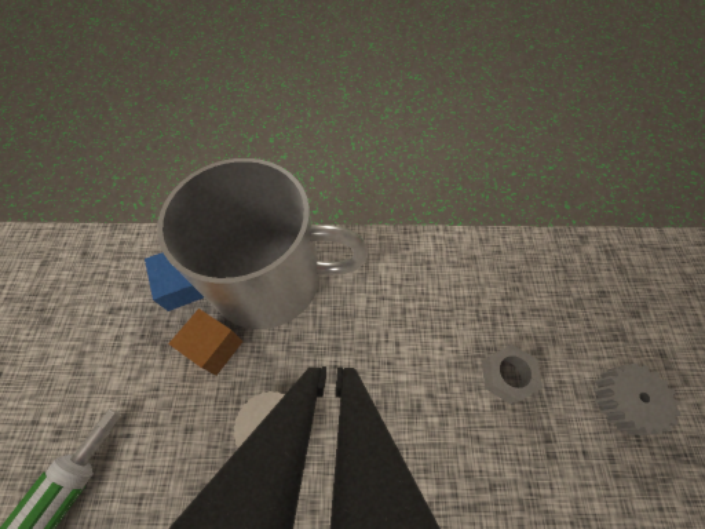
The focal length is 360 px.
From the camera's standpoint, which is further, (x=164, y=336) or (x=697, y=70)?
(x=697, y=70)

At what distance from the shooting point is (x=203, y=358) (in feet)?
0.757

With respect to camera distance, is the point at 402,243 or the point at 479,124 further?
the point at 479,124

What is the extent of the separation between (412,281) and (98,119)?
1654mm

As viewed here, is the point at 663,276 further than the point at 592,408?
Yes

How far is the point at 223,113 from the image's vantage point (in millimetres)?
1435

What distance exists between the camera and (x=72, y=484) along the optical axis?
208 mm

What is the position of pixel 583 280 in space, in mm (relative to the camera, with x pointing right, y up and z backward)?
(185, -13, -288)

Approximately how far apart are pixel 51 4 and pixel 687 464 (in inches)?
106.31

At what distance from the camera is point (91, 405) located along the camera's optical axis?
0.804 feet

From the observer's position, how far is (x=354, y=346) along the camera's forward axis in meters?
0.264

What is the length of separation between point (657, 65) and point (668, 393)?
2.006 m

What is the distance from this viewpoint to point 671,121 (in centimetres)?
142.2

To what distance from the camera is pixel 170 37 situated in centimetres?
165.8

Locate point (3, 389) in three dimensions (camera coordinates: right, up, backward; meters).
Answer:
(-0.243, -0.087, -0.250)

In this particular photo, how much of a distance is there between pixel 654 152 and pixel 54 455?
182.0 centimetres

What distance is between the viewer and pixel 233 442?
235 millimetres
